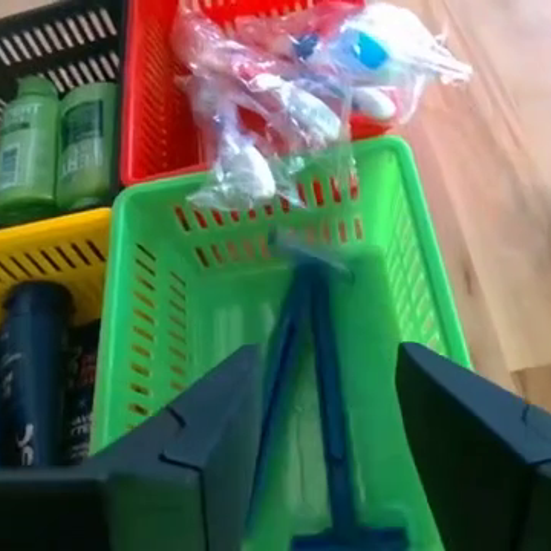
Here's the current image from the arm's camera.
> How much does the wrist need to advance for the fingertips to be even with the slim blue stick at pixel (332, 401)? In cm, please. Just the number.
6.2
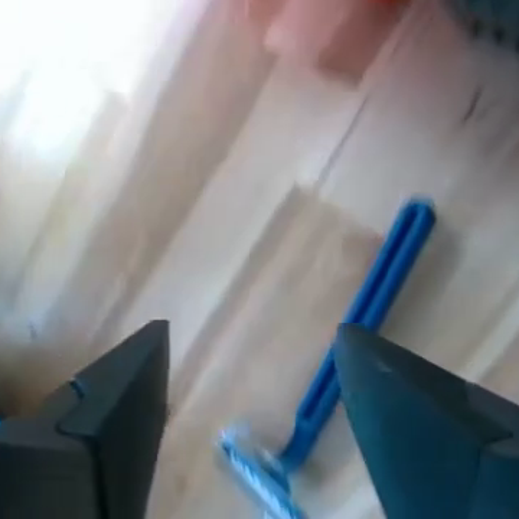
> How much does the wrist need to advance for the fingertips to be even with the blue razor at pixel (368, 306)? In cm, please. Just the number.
5.6
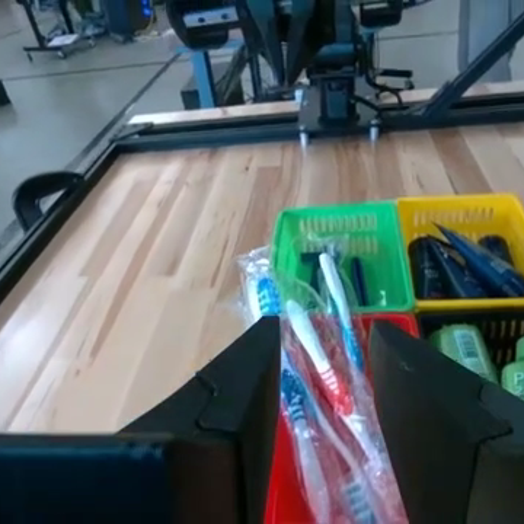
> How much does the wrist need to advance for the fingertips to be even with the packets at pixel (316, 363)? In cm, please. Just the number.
18.0
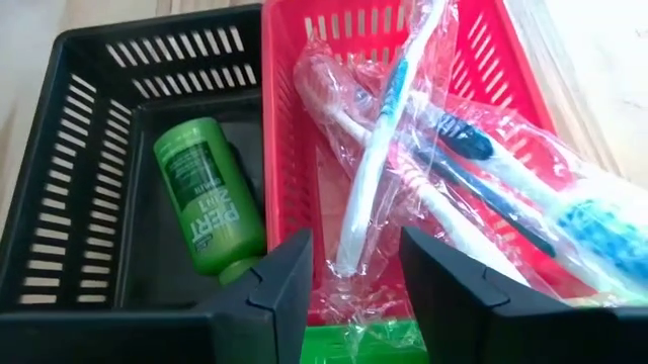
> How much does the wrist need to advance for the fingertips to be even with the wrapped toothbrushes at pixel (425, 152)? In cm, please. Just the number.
3.1
